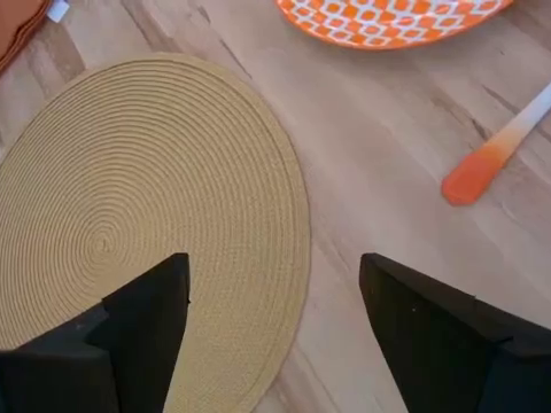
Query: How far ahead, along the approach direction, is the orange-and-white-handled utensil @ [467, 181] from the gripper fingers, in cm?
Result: Roughly 12.6 cm.
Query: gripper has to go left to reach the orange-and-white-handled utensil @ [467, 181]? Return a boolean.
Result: false
